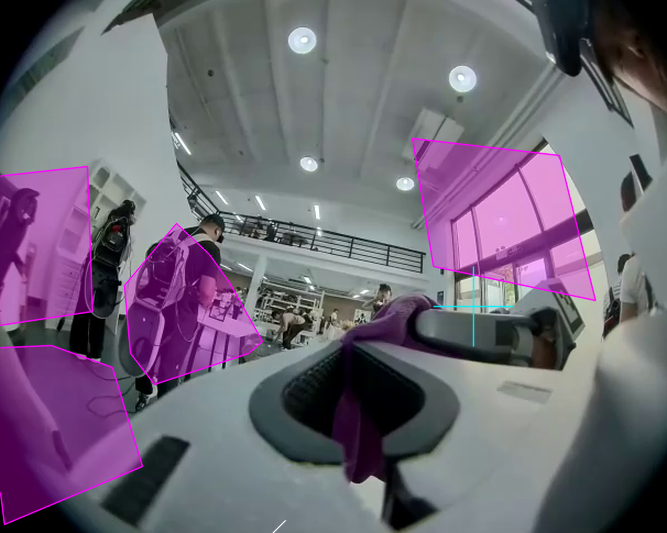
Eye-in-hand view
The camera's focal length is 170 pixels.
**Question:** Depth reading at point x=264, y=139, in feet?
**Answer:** 16

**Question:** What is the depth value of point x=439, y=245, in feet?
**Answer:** 16

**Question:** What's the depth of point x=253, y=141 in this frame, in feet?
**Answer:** 16

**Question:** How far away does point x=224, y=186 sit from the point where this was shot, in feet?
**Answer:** 20

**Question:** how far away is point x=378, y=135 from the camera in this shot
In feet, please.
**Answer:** 14

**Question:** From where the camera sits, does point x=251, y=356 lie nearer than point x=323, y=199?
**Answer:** yes

